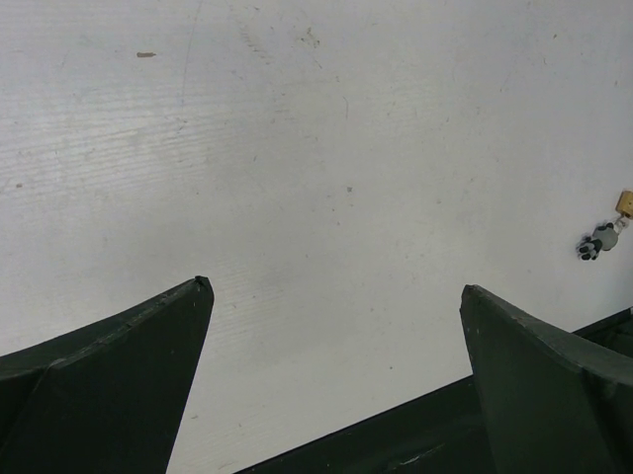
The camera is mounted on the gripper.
How much farther into the scene does pixel (545,190) lie than pixel (332,223) in m? Answer in JSON.
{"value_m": 0.073}

Can you tell how far pixel (587,87) is from the camera in m? Answer in JSON.
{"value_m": 0.451}

Tell me the distance between the camera and pixel (236,147). Measure in m. Answer in JSON.
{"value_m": 0.343}

Does the camera see pixel (371,398) from a shorter distance than pixel (134,198)? Answer in JSON.
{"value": false}

From this vantage point, how far off is pixel (542,156) in m? Answer in JSON.
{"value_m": 0.442}

I'd like to know the distance between pixel (542,156) and pixel (545,190). Measure in m. Answer in JSON.
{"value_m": 0.037}

